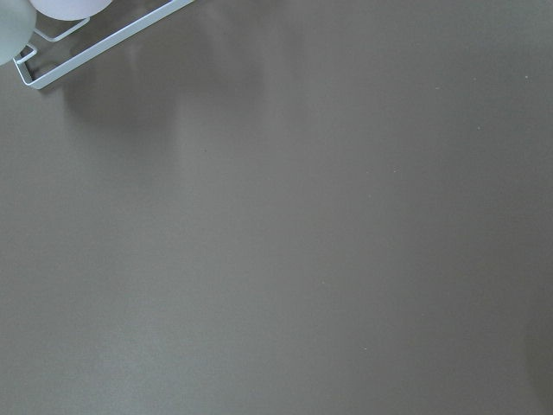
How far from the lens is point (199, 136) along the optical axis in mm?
377

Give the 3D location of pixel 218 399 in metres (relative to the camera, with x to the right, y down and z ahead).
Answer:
(-0.055, 0.177, 0.376)

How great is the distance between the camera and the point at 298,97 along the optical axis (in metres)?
0.37

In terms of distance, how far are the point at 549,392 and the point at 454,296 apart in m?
0.11

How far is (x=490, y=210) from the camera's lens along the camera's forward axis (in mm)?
348

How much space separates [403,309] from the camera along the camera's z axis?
0.36 m

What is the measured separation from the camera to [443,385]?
353 millimetres

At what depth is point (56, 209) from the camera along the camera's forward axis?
15.46 inches

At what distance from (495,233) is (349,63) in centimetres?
19.6

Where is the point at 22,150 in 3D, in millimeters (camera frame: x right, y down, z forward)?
(-251, -59, 396)

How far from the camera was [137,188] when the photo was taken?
15.11 inches

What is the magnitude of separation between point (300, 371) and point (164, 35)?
1.106 ft

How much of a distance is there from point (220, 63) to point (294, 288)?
21.9cm

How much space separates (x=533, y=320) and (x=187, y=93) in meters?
0.37

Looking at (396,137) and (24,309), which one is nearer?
(396,137)

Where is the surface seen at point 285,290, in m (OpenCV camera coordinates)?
(0.008, 0.073, 0.368)

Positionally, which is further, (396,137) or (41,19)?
(41,19)

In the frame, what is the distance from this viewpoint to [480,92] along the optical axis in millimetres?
349

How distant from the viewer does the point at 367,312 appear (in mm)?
360

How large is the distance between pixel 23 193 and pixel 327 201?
0.979 feet
